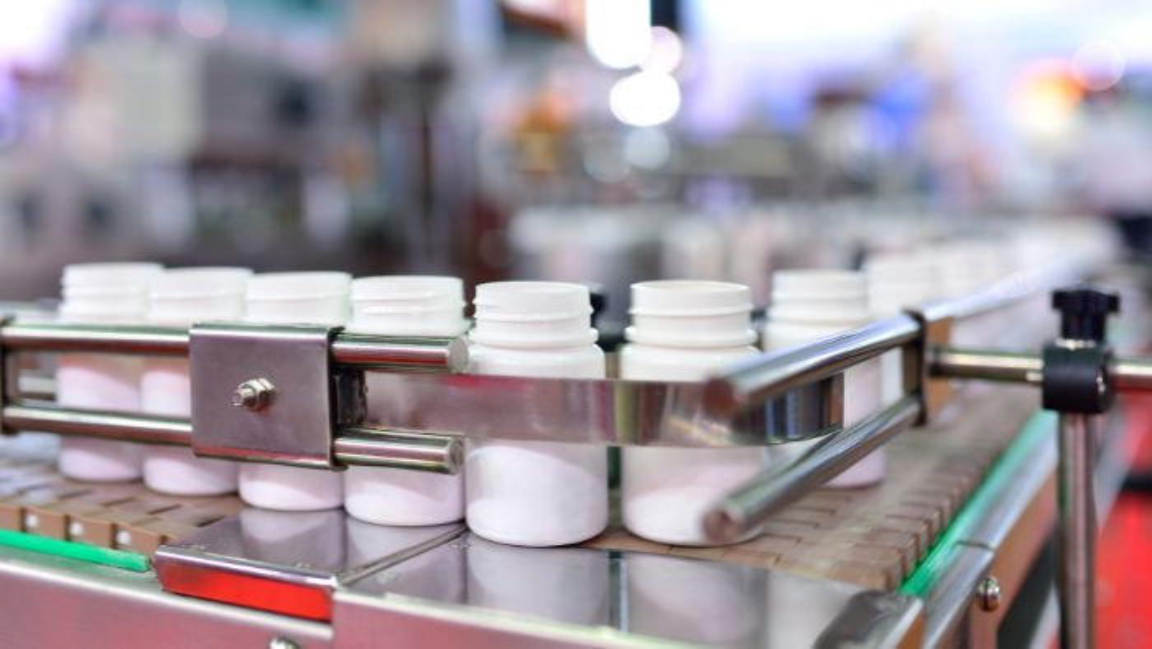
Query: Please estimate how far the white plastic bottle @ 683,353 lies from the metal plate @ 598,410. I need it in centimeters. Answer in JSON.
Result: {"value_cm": 4.2}
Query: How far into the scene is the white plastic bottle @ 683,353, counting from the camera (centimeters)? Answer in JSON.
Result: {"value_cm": 56.2}
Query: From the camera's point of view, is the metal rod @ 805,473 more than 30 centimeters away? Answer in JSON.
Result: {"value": true}
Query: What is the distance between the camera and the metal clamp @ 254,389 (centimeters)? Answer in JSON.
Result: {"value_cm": 57.9}
